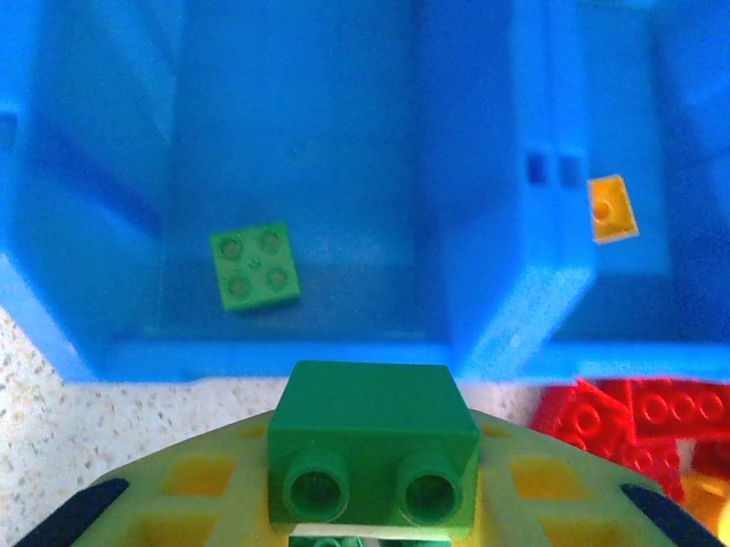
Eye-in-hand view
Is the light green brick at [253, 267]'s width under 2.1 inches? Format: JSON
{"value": true}
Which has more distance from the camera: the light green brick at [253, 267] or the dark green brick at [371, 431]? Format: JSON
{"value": "light green brick"}
